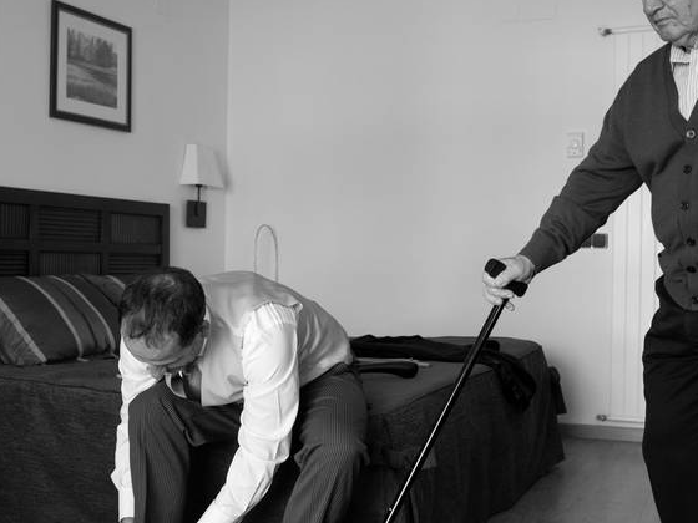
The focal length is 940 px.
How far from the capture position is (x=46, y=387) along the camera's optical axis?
2.75 m

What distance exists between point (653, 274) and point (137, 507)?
3219mm

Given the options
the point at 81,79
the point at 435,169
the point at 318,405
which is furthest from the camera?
the point at 435,169

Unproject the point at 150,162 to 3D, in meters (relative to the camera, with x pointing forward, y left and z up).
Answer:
(4.84, 1.02, 0.51)

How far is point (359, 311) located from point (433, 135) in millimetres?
1067

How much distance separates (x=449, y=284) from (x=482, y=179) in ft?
1.93

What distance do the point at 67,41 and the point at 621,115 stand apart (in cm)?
296

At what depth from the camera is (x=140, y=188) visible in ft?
15.6

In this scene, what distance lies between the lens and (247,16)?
558 cm

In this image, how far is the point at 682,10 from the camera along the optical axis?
71.9 inches

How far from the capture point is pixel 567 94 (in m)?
4.86

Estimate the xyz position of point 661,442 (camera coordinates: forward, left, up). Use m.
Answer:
(2.02, -0.67, -0.39)

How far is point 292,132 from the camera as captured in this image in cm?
547

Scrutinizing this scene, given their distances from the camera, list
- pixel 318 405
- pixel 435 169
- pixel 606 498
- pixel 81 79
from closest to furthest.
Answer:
pixel 318 405 < pixel 606 498 < pixel 81 79 < pixel 435 169

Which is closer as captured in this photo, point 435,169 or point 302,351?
point 302,351

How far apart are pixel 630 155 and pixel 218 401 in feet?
3.57

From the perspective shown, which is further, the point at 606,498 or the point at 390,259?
the point at 390,259

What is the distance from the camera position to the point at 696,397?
1947 millimetres

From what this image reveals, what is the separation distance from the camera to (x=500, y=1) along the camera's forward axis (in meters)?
5.01

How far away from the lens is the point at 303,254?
17.9 ft

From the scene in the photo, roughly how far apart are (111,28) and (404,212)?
1805 millimetres

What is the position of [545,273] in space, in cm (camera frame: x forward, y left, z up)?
(483, -100, -6)

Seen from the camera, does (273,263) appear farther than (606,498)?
Yes
